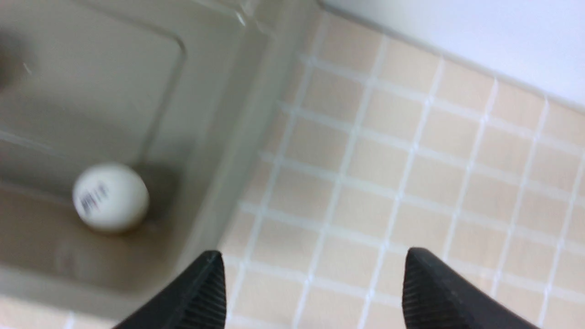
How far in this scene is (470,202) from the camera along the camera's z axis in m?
0.321

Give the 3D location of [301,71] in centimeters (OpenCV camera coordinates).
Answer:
(0.0, -7.3, 29.9)

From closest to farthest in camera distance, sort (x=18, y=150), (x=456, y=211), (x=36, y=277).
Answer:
(x=36, y=277)
(x=18, y=150)
(x=456, y=211)

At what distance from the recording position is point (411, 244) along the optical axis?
0.312 m

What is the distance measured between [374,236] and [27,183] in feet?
0.768

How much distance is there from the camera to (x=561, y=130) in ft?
1.109

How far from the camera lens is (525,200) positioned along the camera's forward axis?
330 mm

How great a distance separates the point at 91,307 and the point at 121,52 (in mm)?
168

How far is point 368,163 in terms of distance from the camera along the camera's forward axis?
307 mm

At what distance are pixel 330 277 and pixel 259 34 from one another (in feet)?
0.569

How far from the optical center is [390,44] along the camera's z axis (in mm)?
313

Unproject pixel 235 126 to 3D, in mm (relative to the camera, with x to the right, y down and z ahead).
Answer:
(-35, -24, 216)

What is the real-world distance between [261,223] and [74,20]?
18.2 centimetres

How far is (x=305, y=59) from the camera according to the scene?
300mm

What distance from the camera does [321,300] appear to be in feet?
0.977

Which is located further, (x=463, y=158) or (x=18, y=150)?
(x=463, y=158)

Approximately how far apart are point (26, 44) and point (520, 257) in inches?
15.10

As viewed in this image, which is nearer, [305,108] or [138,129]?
[138,129]

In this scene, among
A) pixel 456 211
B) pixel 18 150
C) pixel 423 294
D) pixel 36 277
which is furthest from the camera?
pixel 456 211

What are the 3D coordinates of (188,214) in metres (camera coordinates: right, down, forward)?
(-0.068, 0.026, 0.247)

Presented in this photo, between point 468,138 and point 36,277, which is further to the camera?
point 468,138

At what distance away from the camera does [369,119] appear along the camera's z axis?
308 millimetres
